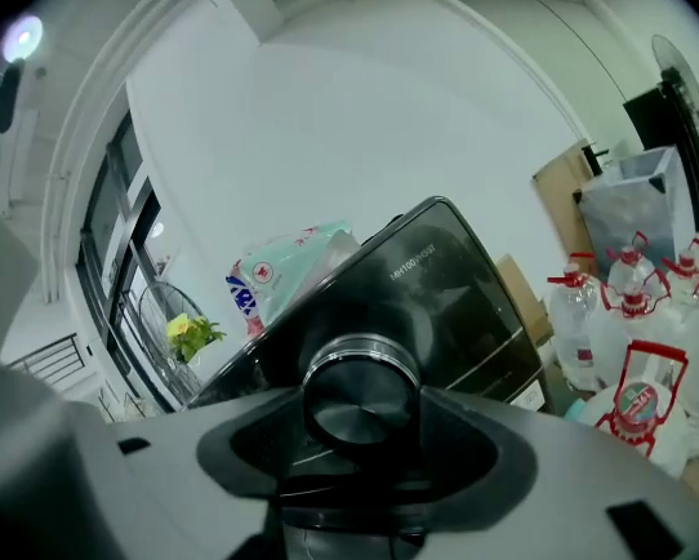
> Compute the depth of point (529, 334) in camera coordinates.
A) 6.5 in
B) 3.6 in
B
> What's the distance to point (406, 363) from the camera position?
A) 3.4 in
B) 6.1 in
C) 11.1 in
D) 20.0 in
A
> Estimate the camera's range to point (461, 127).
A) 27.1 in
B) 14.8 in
A
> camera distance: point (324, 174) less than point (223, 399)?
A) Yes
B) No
B
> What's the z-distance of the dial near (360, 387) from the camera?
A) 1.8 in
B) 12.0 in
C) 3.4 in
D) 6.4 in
C
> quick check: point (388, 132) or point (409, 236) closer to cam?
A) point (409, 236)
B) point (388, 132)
A
